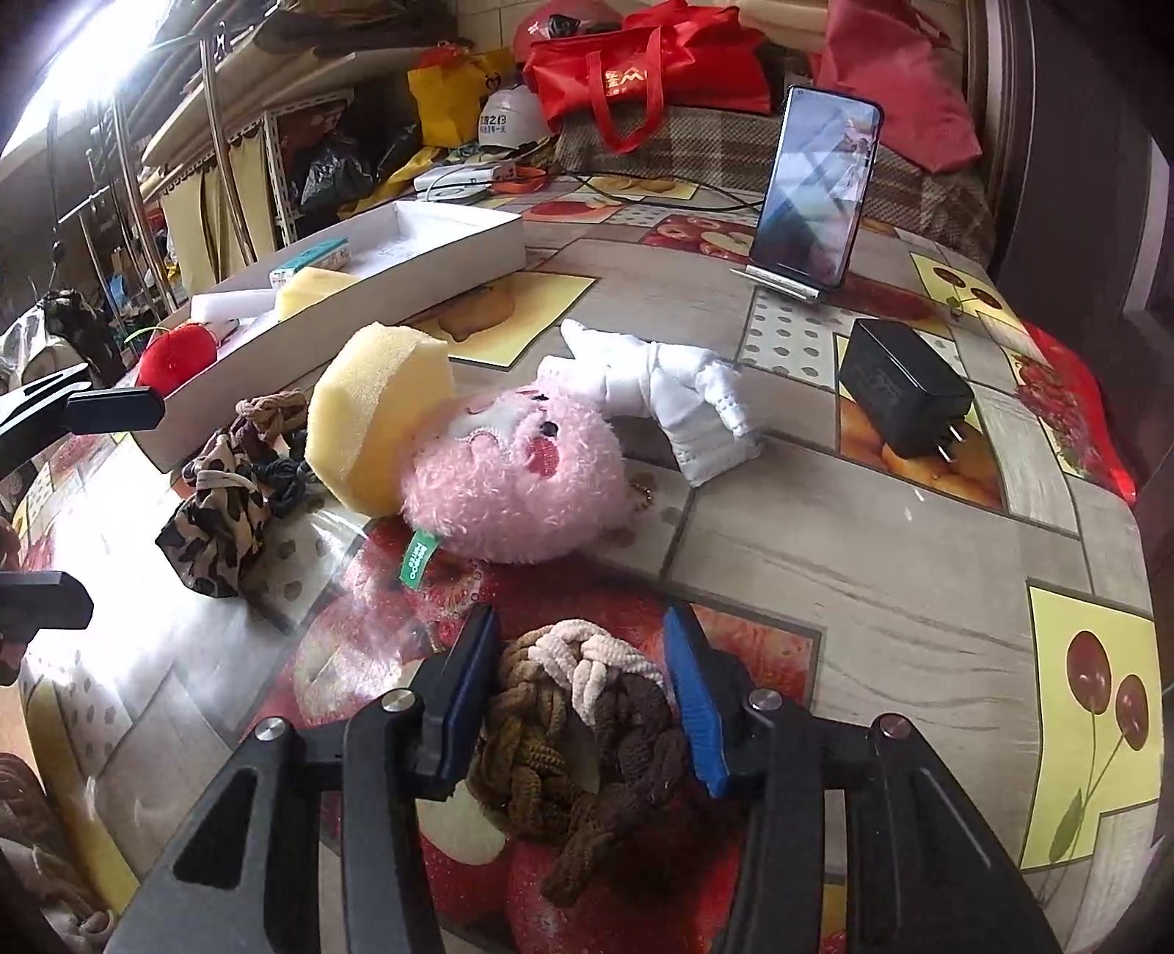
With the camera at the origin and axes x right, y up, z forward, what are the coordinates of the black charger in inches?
(5.5, 1.8, 6.0)
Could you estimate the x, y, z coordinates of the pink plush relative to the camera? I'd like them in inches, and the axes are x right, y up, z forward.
(-0.6, 0.2, 4.7)
